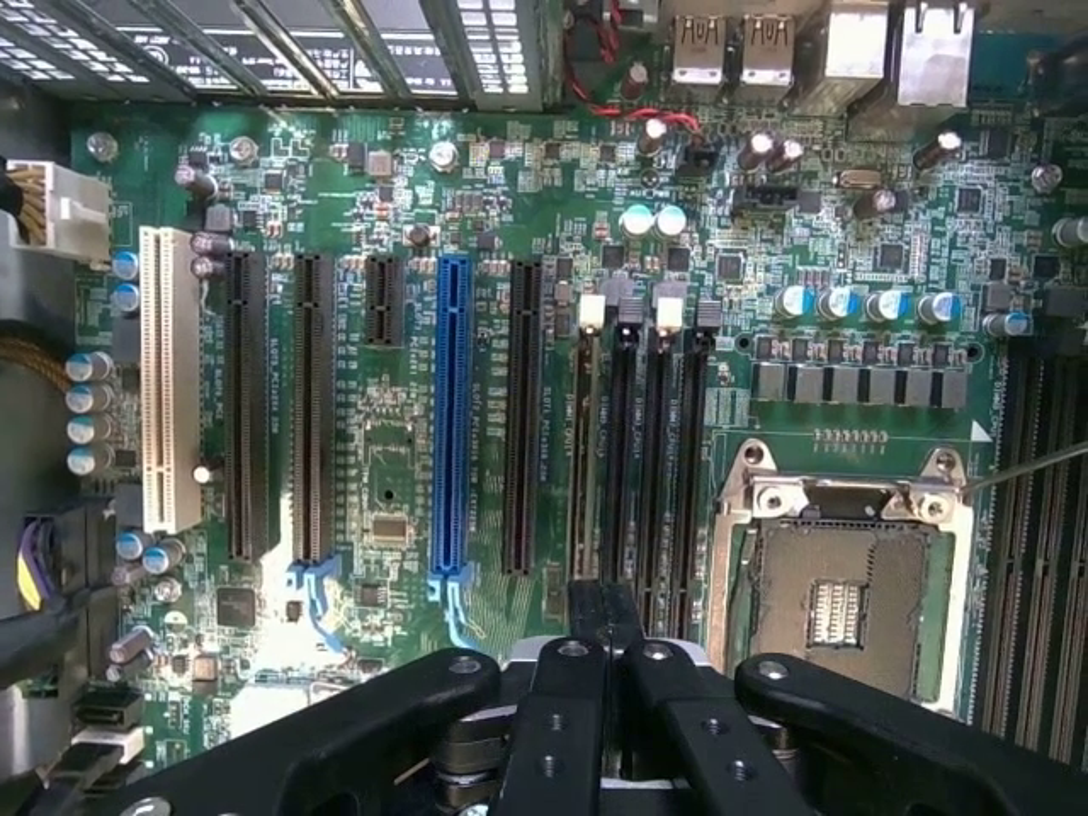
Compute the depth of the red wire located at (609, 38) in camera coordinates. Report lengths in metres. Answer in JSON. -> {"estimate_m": 0.160}
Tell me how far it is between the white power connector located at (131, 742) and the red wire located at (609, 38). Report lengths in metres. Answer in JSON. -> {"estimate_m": 0.241}
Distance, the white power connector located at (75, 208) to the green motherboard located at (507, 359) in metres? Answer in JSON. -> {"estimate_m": 0.121}
